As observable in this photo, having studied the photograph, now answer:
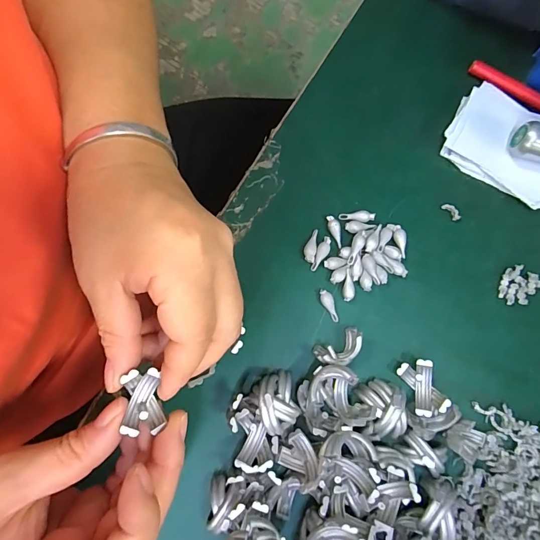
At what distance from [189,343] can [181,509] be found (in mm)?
120

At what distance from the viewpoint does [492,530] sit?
0.199 metres

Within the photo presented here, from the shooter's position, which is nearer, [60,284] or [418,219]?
[60,284]

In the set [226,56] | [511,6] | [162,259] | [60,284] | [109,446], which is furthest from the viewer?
[226,56]

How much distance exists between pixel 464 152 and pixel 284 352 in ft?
0.586

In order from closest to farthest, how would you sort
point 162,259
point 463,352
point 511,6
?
point 162,259 < point 463,352 < point 511,6

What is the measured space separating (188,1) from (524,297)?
136.2cm

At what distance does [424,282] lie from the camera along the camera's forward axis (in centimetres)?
24.1

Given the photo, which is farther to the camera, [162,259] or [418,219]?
[418,219]

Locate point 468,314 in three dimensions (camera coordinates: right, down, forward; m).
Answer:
(0.128, 0.029, 0.238)

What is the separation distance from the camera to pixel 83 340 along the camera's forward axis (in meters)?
0.291

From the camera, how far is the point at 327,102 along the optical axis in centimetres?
26.5

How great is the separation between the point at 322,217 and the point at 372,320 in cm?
7.4

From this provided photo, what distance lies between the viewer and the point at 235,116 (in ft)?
1.558

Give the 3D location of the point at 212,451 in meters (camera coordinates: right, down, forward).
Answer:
(-0.034, 0.108, 0.219)

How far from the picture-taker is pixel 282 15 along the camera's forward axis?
45.92 inches

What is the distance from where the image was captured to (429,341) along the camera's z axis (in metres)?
0.235

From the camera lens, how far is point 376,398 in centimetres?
21.5

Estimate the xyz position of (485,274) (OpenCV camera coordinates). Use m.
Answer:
(0.141, 0.003, 0.244)

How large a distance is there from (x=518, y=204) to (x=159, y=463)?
10.53 inches

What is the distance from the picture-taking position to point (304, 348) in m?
0.231

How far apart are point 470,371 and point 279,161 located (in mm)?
183

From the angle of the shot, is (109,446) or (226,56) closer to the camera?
(109,446)
